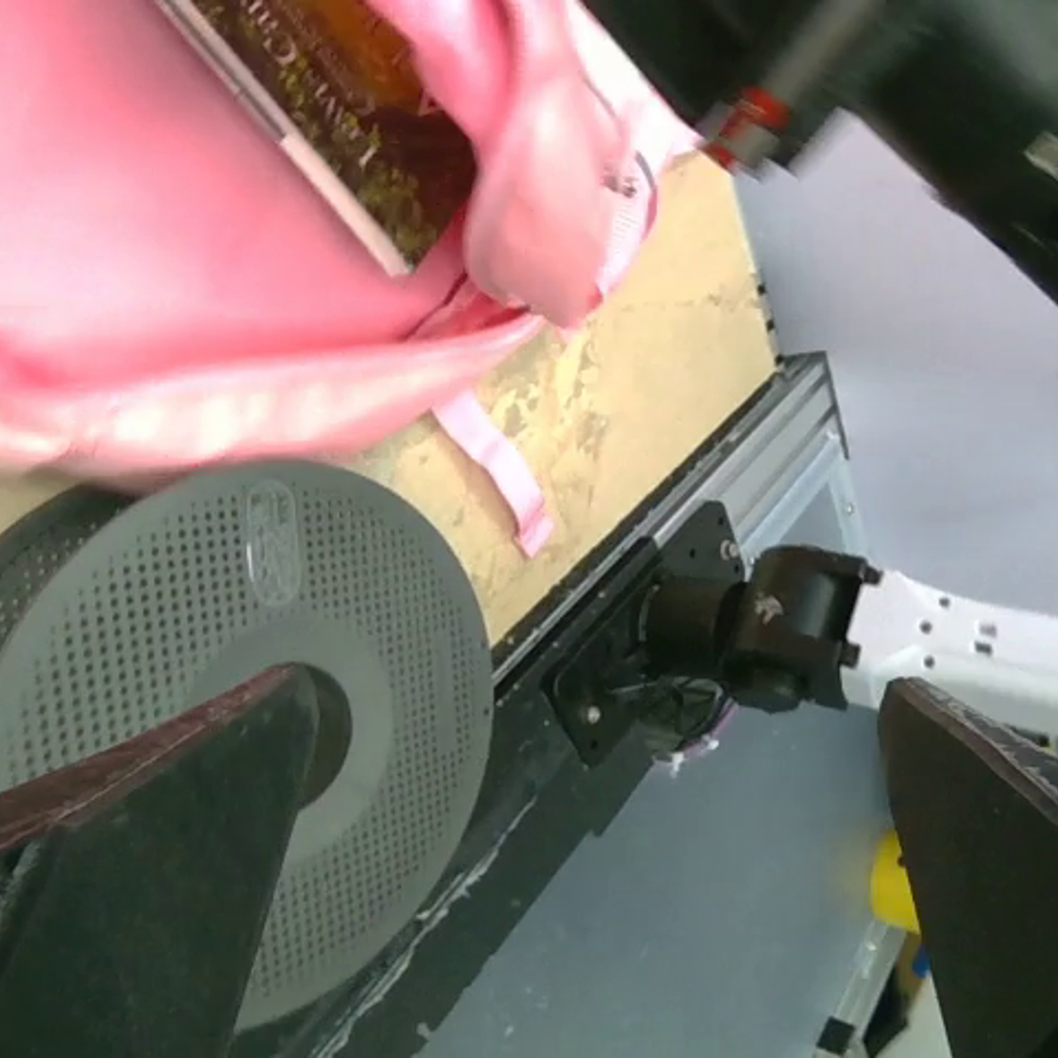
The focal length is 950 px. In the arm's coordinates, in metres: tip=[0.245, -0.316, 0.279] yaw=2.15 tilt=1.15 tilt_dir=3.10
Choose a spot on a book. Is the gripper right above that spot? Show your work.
Book: at (309, 56)
Going straight down, the gripper lands at: (54, 611)
Gap right in the picture ≈ 0.077 m
Gap up in the picture ≈ 0.189 m
Picture right, in the arm's axes = (cos(yaw), sin(yaw)) = (cos(2.15), sin(2.15)) = (-0.547, 0.837)
Picture up, in the arm's axes = (-sin(yaw), cos(yaw)) = (-0.837, -0.547)
Move = gap right · picture right + gap up · picture up = 0.077 · (-0.547, 0.837) + 0.189 · (-0.837, -0.547) = (-0.200, -0.039) m
New position = tip + move = (0.245, -0.316) + (-0.200, -0.039) = (0.045, -0.355) m
Distance to move = √((-0.200)² + (-0.039)²) = 0.204 m
Lined up (within 0.02 m)? 0.204 ≥ 0.02, so no
